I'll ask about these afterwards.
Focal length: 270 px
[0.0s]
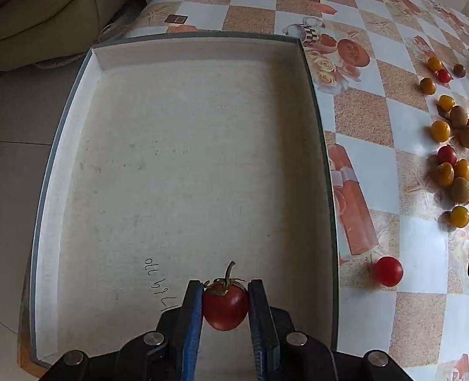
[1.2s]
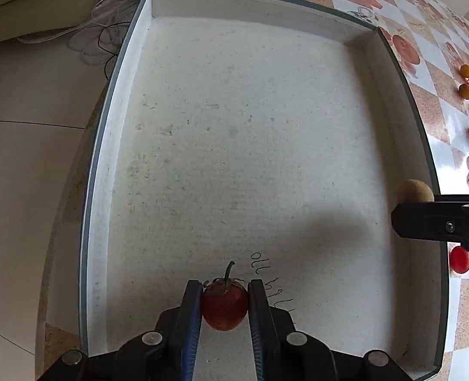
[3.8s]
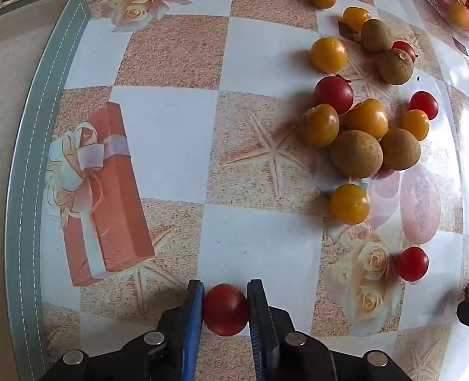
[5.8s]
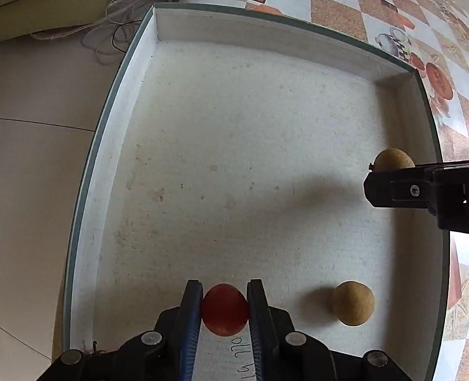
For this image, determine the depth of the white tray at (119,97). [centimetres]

13.5

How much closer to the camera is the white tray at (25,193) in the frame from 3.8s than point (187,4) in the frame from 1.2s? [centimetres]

8.4

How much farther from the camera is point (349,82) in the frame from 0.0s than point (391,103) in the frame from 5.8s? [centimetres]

6.2

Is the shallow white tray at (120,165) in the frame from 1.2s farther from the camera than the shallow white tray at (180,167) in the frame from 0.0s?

no

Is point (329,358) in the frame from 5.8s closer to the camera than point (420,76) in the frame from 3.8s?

yes

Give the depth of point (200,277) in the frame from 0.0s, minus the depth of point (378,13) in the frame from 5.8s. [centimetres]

-6.2

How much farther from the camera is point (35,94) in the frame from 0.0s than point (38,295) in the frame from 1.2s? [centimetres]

40.1

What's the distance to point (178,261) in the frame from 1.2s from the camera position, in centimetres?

13.7

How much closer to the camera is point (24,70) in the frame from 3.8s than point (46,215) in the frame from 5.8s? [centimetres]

54.8

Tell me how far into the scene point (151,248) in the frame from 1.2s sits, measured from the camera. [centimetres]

13.7

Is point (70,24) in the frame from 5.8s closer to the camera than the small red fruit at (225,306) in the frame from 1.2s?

no

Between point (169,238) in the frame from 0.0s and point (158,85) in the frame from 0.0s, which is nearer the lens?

point (169,238) in the frame from 0.0s

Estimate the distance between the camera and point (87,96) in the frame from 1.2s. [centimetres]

80.2

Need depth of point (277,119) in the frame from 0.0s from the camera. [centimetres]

22.6

